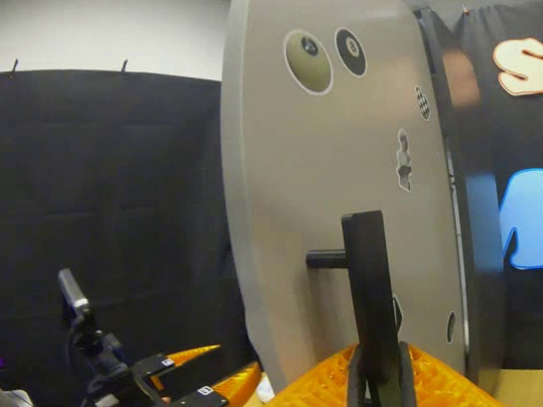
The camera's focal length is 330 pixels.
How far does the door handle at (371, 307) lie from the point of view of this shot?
115 mm
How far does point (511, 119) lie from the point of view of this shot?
666 mm
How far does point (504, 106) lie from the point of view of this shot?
675 mm
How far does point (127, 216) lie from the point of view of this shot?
963 mm
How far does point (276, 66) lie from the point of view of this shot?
146 mm
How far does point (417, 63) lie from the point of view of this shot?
330 mm
